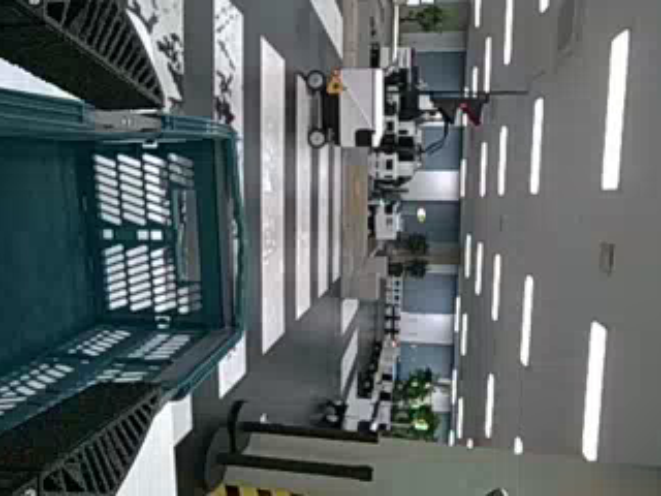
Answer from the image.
Looking at the spot at (352, 125) and the spot at (248, 463), what sits nearer the lens is the spot at (248, 463).
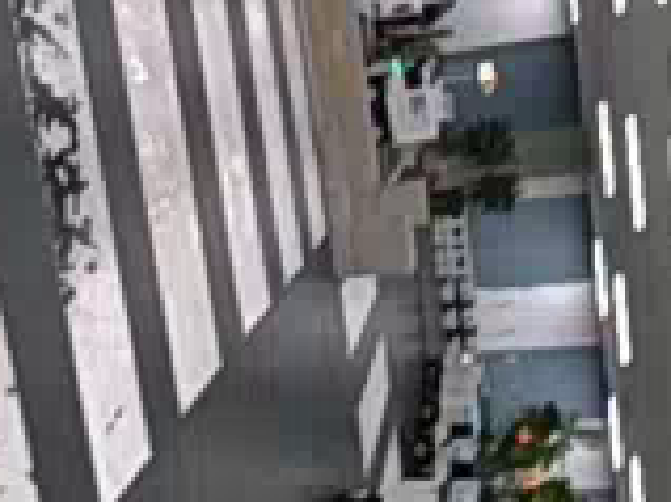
Looking at the spot at (592, 44) and the spot at (65, 86), what sits nearer the lens is the spot at (65, 86).
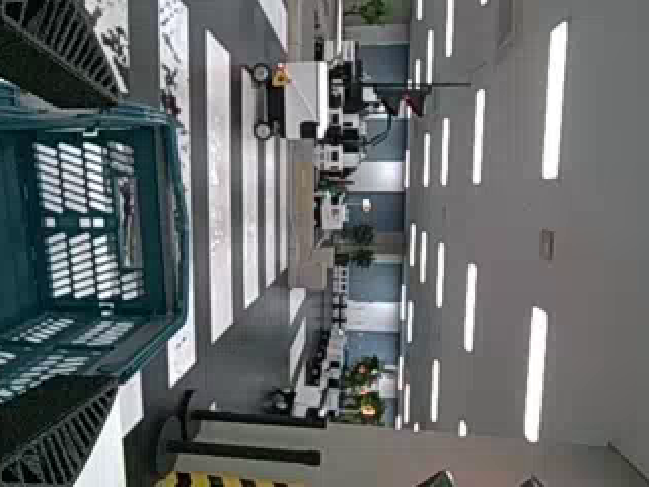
Looking at the spot at (615, 305) and the spot at (134, 96), what sits nearer the lens is the spot at (134, 96).
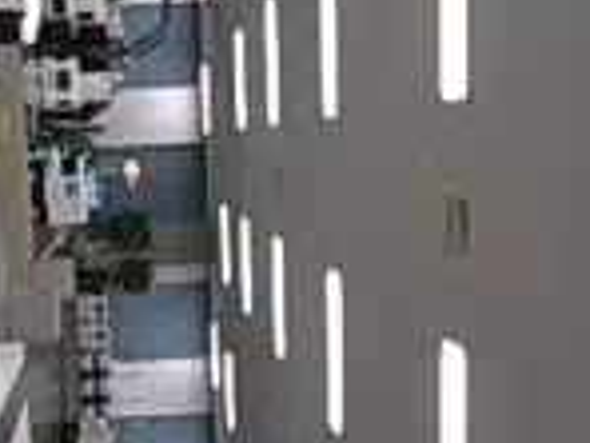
Looking at the spot at (312, 377) and the spot at (532, 209), what sits nearer the lens is the spot at (532, 209).
